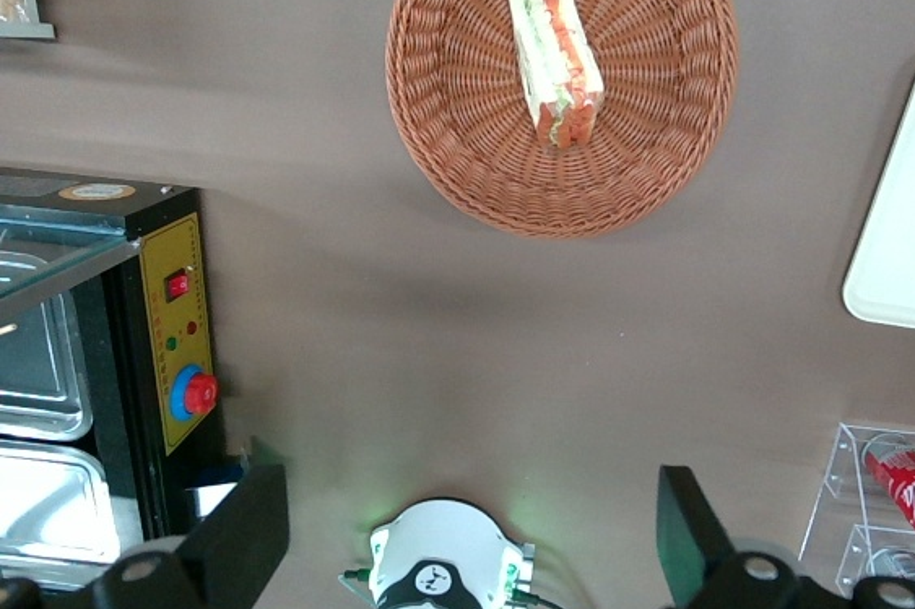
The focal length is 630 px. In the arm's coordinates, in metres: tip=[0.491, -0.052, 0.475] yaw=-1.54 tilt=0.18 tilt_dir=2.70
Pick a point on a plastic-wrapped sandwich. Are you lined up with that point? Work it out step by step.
Plastic-wrapped sandwich: pixel (561, 77)
Where the gripper would land: (548, 173)
Error right in the picture ≈ 0.015 m
Error up in the picture ≈ 0.090 m
Picture right, in the arm's axes = (cos(yaw), sin(yaw)) = (cos(-1.54), sin(-1.54)) = (0.031, -1.000)
Picture up, in the arm's axes = (-sin(yaw), cos(yaw)) = (1.000, 0.031)
Move = error right · picture right + error up · picture up = 0.015 · (0.031, -1.000) + 0.090 · (1.000, 0.031) = (0.090, -0.012) m
Goal = tip + move = (0.491, -0.052) + (0.090, -0.012) = (0.581, -0.064) m
Distance to move = √(0.090² + (-0.012)²) = 0.091 m
Lined up (within 0.02 m)? 0.091 ≥ 0.02, so no
